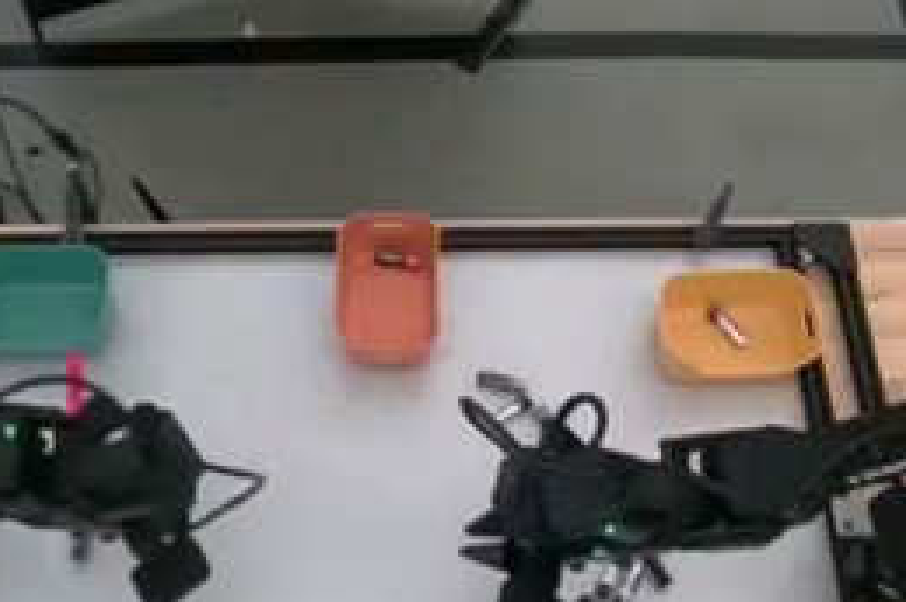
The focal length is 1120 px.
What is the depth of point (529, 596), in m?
0.835
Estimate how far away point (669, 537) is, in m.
0.803
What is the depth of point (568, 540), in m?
0.854
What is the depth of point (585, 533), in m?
0.837
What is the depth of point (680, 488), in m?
0.780
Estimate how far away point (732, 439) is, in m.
0.780
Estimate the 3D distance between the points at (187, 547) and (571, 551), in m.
0.306
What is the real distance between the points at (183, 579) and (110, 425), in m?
0.148
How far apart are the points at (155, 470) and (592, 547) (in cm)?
33.1
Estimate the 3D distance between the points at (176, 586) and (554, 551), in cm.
30.1
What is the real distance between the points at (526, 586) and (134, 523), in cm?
31.8
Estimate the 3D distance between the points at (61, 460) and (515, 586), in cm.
34.7
